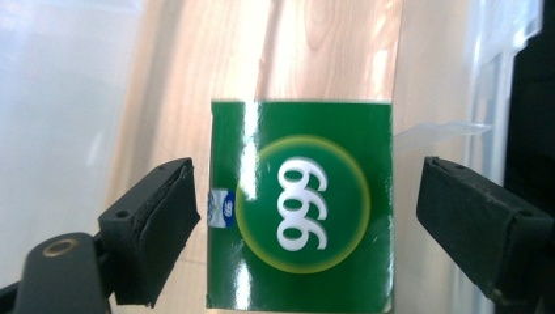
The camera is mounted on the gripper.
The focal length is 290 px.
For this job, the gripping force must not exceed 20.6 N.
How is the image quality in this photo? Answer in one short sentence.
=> The picture is slightly soft, with bright glare in places.
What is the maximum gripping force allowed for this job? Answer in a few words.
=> 20.6 N
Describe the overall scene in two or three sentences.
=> A glossy green box with white curling symbols inside a yellow-green ring sits between two black gripper fingers. Beneath it is a light wood-grain surface, and clear plastic containers or panels are visible to the left and right.
How far away does the spot at [195, 75] sit from the point where this was shot? In millimeters, please.
=> 205 mm or so.
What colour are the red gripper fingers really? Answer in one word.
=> Black
The carton at pixel [301, 207] and the spot at [271, 119]: distance? In millimeters, please.
=> That's roughly 36 mm.
